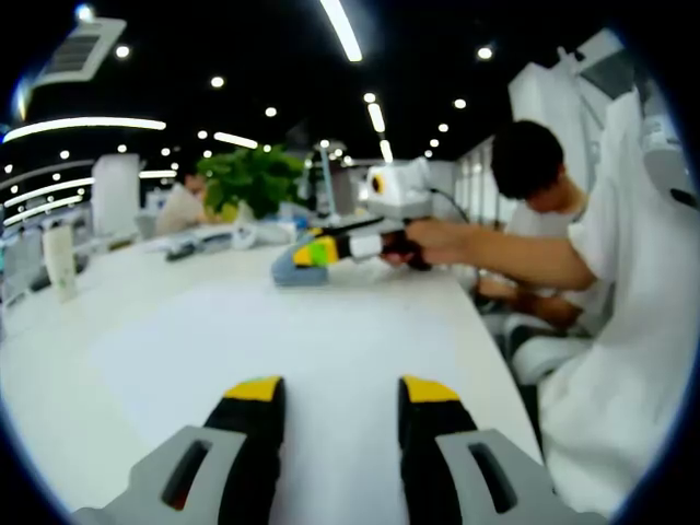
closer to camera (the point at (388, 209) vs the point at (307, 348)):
point at (307, 348)
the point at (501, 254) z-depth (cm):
27.9
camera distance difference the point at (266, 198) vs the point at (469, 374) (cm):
39.6
